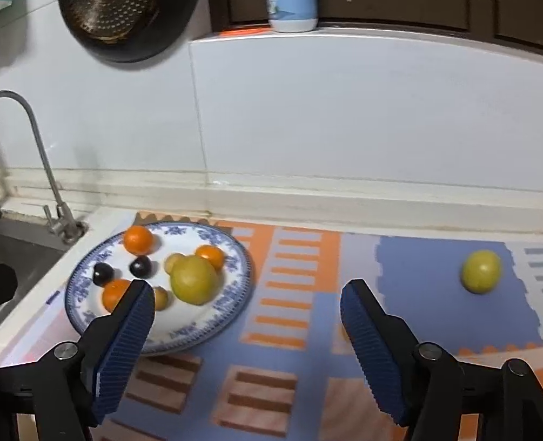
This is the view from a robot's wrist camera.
Find the distance between the spot at (446, 198) and the camera. 40.3cm
How long would a straight line from the blue-patterned plate seen at (232, 298) to the large yellow-green fruit seen at (193, 282) be? 4.3cm
whether the spot at (372, 209) is farther from the viewer than the spot at (74, 311)
True or false? True
In this image, is the large yellow-green fruit seen at (193, 282) over 20cm away from the camera? True or false? True
I need the actual distance from the spot at (446, 198) to the spot at (321, 331), not the on-screen one. 25.0cm
Could you figure out which of the blue-patterned plate seen at (232, 298) and the spot at (261, 157) is farther away? The spot at (261, 157)
What distance is the spot at (321, 331) from the camera at? 30.3cm
